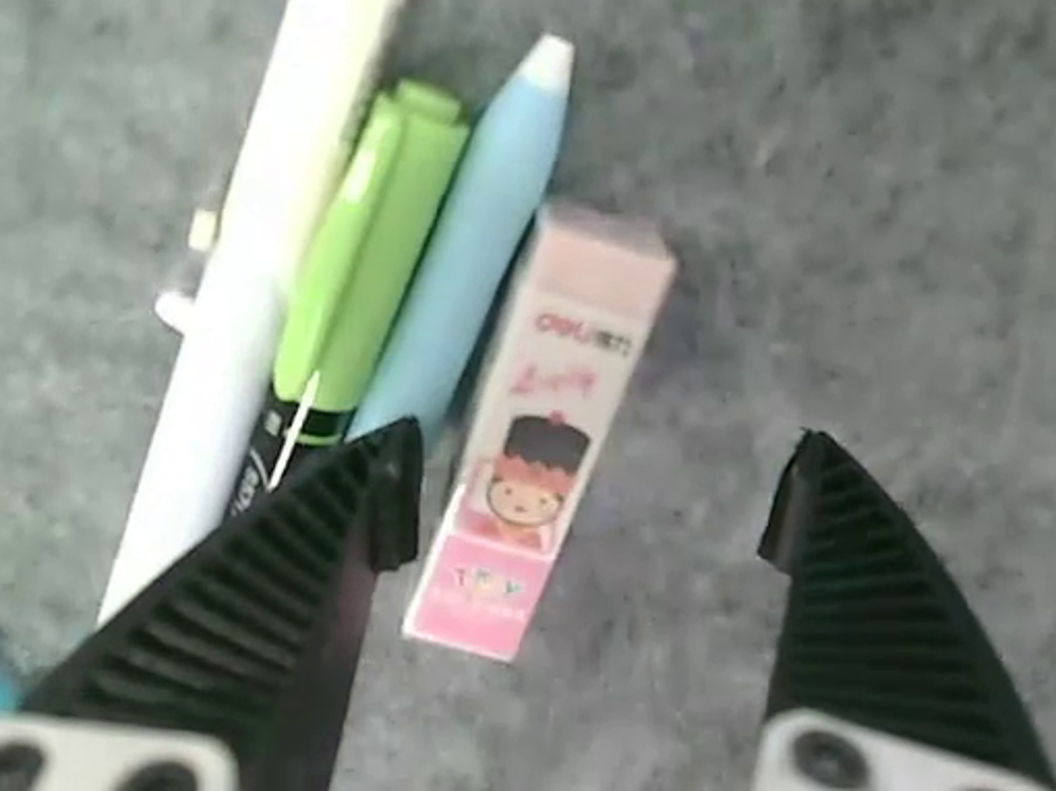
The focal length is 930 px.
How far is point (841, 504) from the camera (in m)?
0.108
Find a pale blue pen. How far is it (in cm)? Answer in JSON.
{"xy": [500, 185], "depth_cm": 12.1}
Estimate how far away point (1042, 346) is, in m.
0.141
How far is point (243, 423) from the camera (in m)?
0.132
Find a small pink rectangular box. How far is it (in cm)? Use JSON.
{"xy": [591, 278], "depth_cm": 11.8}
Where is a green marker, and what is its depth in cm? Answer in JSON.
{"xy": [367, 247], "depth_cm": 12.1}
